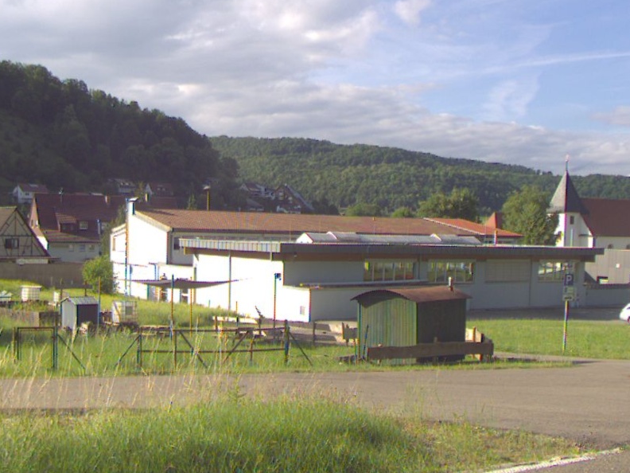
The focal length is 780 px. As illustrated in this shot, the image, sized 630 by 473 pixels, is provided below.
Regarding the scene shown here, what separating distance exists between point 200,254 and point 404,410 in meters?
52.5

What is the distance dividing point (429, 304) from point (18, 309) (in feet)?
85.0

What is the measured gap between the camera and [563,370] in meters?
15.7

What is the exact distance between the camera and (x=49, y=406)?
11088mm

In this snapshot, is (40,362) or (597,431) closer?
(597,431)

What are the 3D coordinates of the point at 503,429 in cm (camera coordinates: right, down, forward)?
(195, 196, 858)

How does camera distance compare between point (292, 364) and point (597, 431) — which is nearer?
point (597, 431)

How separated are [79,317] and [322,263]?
76.1 feet

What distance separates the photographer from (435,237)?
59.2 metres

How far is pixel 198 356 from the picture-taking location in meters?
19.3

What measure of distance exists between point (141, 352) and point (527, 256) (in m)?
52.3

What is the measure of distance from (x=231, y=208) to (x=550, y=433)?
70.2m

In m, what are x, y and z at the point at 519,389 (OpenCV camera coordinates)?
(2.95, 2.18, 12.04)

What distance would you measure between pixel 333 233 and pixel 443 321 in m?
39.6

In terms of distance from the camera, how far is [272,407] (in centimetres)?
656

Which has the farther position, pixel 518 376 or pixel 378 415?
pixel 518 376

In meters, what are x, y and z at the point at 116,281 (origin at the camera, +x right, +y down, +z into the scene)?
(-19.54, 4.27, 75.16)

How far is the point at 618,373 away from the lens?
15011mm

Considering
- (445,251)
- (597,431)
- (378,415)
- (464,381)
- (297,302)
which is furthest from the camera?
(445,251)

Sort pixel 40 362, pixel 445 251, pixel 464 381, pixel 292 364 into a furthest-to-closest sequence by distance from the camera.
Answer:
1. pixel 445 251
2. pixel 40 362
3. pixel 292 364
4. pixel 464 381

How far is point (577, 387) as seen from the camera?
12.4 m

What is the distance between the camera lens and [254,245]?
55.1m

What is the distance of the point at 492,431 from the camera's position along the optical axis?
338 inches
